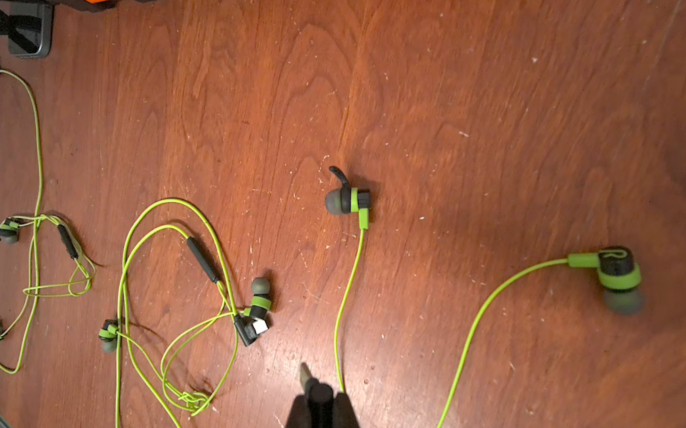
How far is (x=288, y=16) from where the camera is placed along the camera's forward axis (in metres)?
0.198

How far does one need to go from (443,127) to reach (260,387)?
180 millimetres

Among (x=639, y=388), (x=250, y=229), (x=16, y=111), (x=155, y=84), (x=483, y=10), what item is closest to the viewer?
(x=639, y=388)

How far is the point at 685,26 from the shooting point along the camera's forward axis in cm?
13.1

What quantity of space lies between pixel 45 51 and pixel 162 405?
33.0 centimetres

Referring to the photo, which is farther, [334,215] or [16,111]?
[16,111]

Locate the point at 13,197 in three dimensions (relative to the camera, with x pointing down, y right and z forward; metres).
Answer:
(-0.016, -0.359, 0.324)

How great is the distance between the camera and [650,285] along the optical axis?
0.428 ft

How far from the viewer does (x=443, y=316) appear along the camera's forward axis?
0.516 ft

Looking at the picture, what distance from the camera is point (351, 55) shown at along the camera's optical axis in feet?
0.594

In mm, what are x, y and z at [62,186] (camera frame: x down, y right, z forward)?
(-24, -269, 289)

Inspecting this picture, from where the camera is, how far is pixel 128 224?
251 mm

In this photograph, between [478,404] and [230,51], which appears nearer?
[478,404]

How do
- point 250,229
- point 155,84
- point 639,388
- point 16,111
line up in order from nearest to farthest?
point 639,388, point 250,229, point 155,84, point 16,111

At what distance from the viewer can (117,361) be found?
0.816 ft

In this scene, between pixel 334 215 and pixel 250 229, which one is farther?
pixel 250 229

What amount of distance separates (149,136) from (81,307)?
0.165m

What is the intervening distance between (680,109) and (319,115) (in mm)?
153

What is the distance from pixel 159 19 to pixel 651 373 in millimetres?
346

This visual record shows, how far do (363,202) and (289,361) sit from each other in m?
0.103

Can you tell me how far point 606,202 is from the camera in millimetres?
137

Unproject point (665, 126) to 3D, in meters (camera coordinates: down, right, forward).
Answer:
(-0.030, 0.123, 0.131)

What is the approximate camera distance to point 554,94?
0.145 meters
